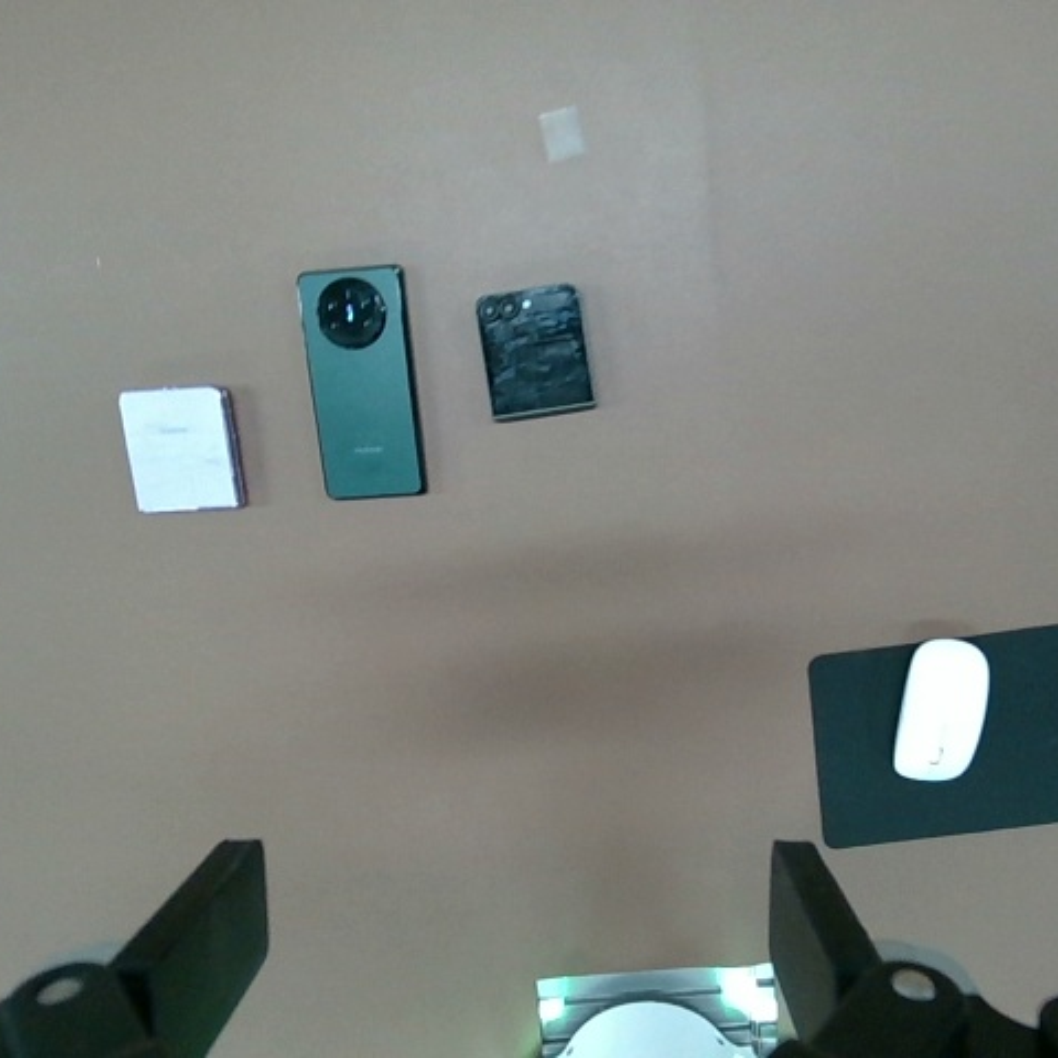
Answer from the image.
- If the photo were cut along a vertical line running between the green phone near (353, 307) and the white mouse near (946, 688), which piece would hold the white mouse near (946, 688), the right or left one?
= right
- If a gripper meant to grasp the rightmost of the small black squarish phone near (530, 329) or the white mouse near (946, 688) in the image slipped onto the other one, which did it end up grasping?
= the small black squarish phone
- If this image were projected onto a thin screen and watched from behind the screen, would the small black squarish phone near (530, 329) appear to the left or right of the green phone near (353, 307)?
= left
